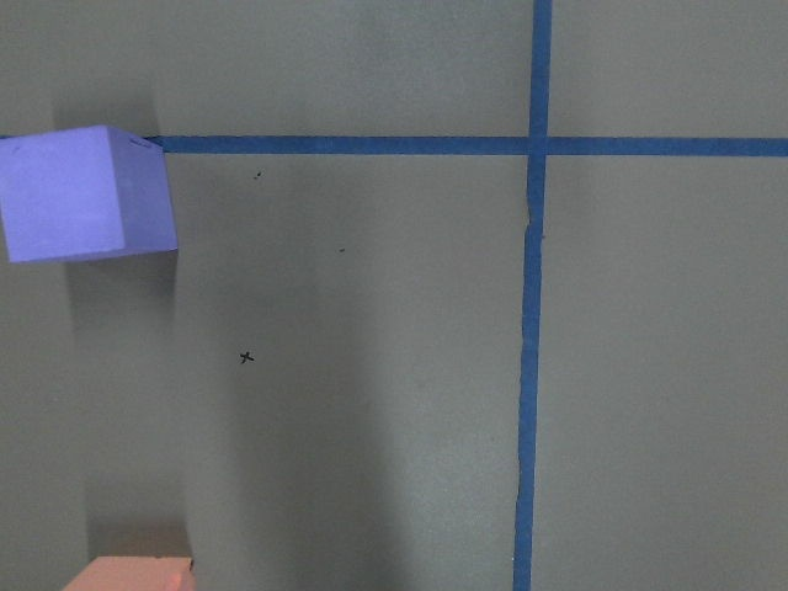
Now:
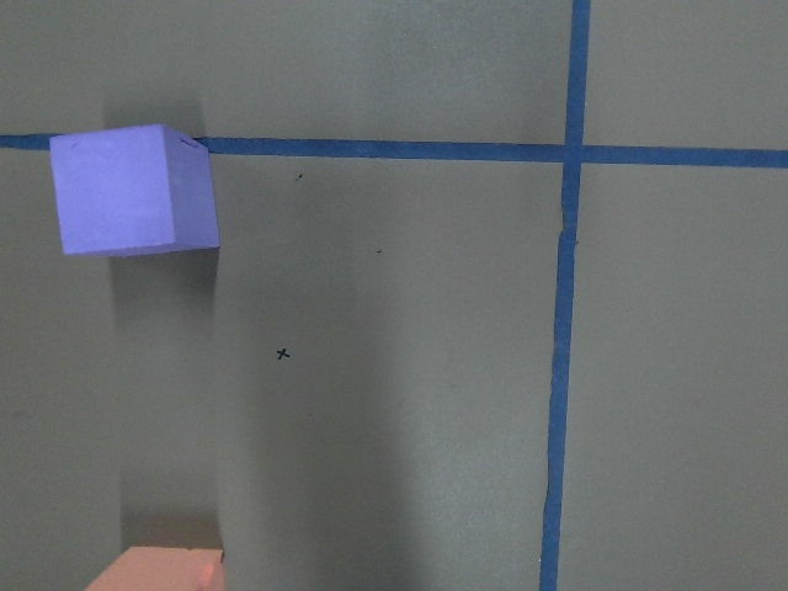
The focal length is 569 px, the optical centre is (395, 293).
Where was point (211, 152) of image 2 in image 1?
[166, 151]
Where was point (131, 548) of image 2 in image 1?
[97, 558]
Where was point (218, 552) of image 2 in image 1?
[187, 560]
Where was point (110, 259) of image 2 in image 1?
[64, 265]
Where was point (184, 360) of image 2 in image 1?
[145, 366]
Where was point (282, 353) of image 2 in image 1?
[246, 357]
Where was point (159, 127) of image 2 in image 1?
[104, 128]
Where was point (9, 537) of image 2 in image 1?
out of view
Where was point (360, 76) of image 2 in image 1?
[317, 70]
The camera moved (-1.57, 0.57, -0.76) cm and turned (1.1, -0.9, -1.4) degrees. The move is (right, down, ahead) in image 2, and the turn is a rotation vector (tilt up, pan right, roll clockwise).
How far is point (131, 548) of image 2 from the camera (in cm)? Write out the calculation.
In image 1: (97, 558)
Lens distortion: small
Corrected for the turn = (97, 558) rotated by (-1.1, 0.9, 1.4) degrees = (99, 562)
Disparity in x = 99 - 131 = -32 px
Pixels from centre = 99 - 395 = -296 px
Depth = (focal length * move right - pixels from centre * move ahead) / disparity = (569 * (-1.57) - (-296) * (-0.76)) / (-32) = (-893.33 - 224.96) / (-32) = -1118.29 / (-32) = 34.9 cm
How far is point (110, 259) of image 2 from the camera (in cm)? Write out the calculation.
In image 1: (64, 265)
Lens distortion: small
Corrected for the turn = (64, 265) rotated by (-1.1, 0.9, 1.4) degrees = (77, 268)
Disparity in x = 77 - 110 = -33 px
Pixels from centre = 77 - 395 = -318 px
Depth = (focal length * move right - pixels from centre * move ahead) / disparity = (569 * (-1.57) - (-318) * (-0.76)) / (-33) = (-893.33 - 241.68) / (-33) = -1135.01 / (-33) = 34.4 cm
